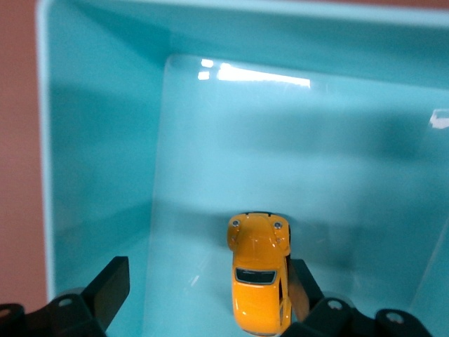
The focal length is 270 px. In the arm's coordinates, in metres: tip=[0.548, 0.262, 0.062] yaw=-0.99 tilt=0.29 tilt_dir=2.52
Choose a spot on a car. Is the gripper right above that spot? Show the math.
Car: at (257, 234)
Where the gripper would land: (229, 241)
Offset right in the image ≈ 0.022 m
Offset up in the image ≈ 0.008 m
Image right, in the arm's axes = (cos(yaw), sin(yaw)) = (cos(-0.99), sin(-0.99)) = (0.549, -0.836)
Image up, in the arm's axes = (-sin(yaw), cos(yaw)) = (0.836, 0.549)
Move = offset right · image right + offset up · image up = 0.022 · (0.549, -0.836) + 0.008 · (0.836, 0.549) = (0.019, -0.014) m
New position = tip + move = (0.548, 0.262) + (0.019, -0.014) = (0.567, 0.248) m
Length of the move = √(0.019² + (-0.014)²) = 0.024 m
Lined up (within 0.02 m)? 0.024 ≥ 0.02, so no
